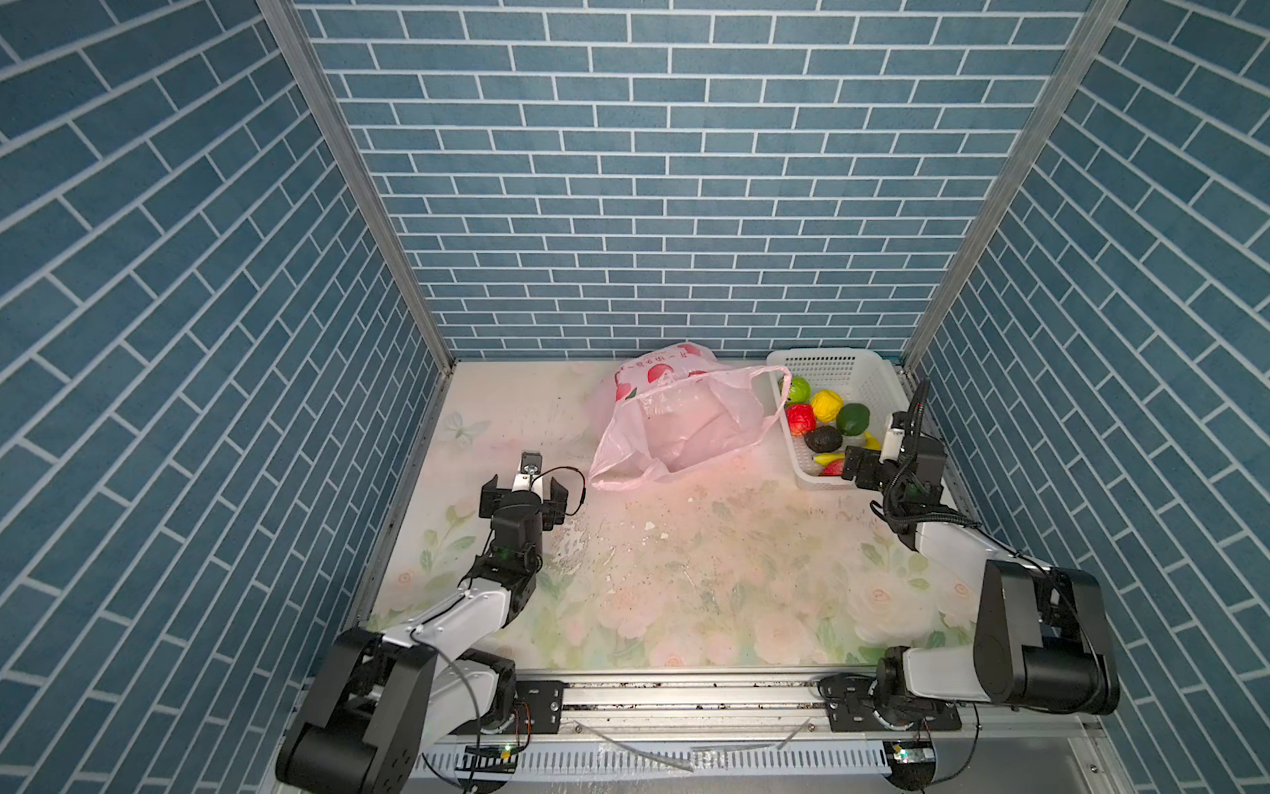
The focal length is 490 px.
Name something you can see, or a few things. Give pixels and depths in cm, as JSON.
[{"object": "dark avocado", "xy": [823, 439], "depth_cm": 102.0}, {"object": "white perforated plastic basket", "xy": [860, 376], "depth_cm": 116.1}, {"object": "yellow banana", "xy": [818, 459], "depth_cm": 101.7}, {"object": "dark green lime", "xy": [852, 419], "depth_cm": 106.8}, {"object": "pink plastic bag", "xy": [675, 410], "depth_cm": 113.3}, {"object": "red apple", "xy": [800, 418], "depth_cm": 103.8}]
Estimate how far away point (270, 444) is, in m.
0.71
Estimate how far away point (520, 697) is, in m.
0.75
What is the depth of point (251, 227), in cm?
67.5
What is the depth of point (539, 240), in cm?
101.7
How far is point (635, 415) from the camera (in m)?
0.92
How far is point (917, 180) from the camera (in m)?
0.93
